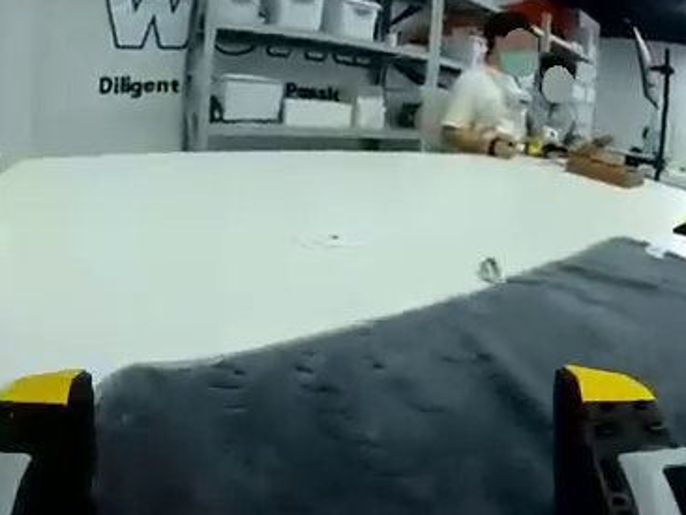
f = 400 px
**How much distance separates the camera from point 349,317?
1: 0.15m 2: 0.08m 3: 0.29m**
3

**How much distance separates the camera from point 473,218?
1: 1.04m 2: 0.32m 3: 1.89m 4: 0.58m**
4

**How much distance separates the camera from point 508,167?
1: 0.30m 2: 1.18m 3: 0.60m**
2

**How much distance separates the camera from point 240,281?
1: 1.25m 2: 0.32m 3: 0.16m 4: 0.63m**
2

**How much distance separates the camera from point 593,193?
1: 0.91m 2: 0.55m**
1

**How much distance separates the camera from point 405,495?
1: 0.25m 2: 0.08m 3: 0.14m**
3

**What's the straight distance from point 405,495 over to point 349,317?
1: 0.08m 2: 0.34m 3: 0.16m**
3

